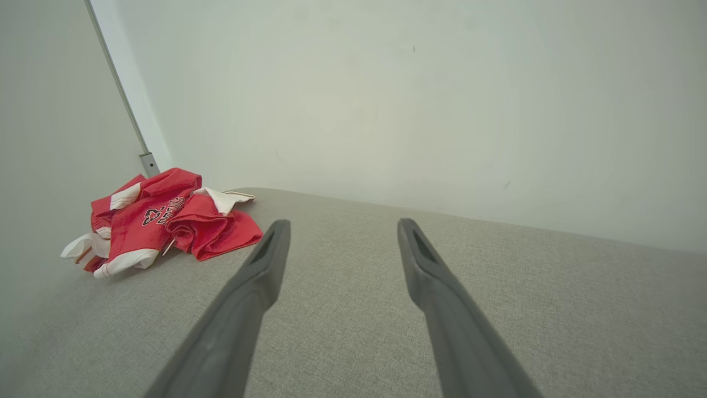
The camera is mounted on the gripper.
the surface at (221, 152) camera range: 33.2 inches
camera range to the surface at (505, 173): 18.7 inches
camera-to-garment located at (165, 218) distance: 14.4 inches
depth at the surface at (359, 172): 24.5 inches
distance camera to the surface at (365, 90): 21.3 inches
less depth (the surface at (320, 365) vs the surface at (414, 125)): the surface at (320, 365)
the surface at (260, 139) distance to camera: 29.1 inches
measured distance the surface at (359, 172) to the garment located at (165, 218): 15.1 inches
